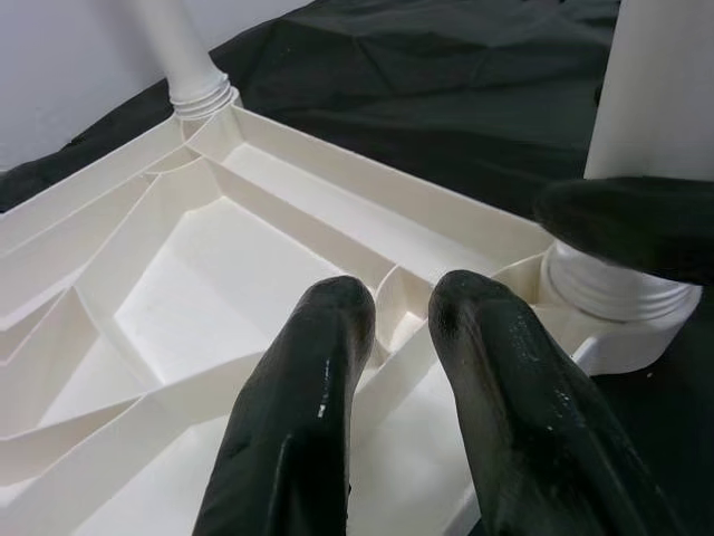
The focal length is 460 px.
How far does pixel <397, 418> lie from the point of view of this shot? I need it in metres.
0.174 m.
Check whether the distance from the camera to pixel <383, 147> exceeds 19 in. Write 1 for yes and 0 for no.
0
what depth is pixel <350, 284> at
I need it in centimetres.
9.7 cm.
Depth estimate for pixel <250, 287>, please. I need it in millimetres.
243 mm.
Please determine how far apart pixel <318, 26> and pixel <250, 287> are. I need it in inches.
13.0 in.
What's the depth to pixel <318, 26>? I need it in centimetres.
45.6 cm.
